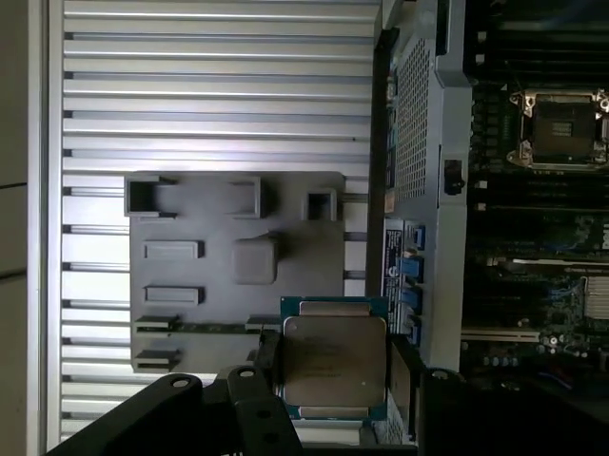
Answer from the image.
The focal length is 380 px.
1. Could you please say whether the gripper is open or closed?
The gripper is closed around a square computer chip, with its fingers on either side of it.
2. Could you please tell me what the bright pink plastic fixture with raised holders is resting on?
It's grey, not pink, and rests on metal slats.
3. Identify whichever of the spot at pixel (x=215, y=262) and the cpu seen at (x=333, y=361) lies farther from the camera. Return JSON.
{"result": "spot at pixel (x=215, y=262)"}
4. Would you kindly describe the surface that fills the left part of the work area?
It is a pale, silvery surface made of parallel metal slats with grooves between them.
